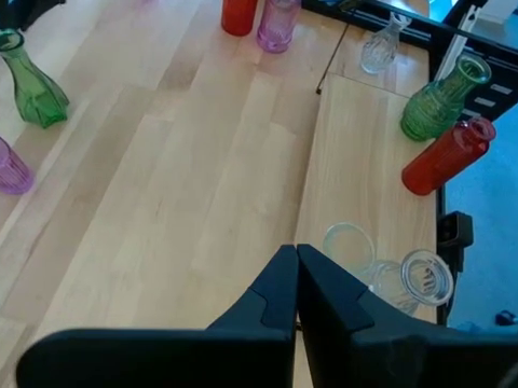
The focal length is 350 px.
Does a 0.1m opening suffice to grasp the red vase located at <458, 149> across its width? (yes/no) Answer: yes
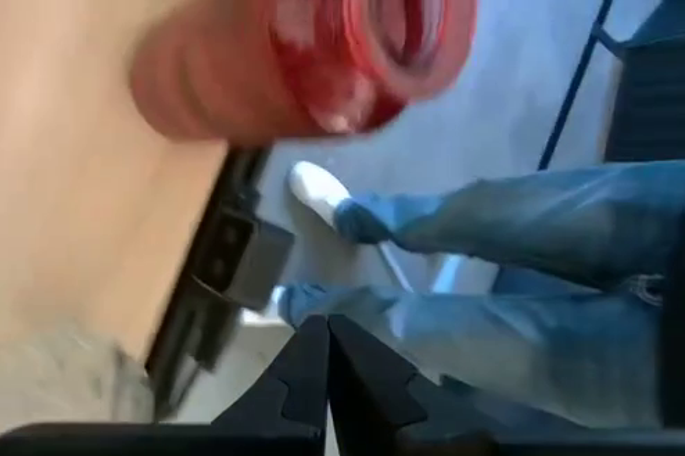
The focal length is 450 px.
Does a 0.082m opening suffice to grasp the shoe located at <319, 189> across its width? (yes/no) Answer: no
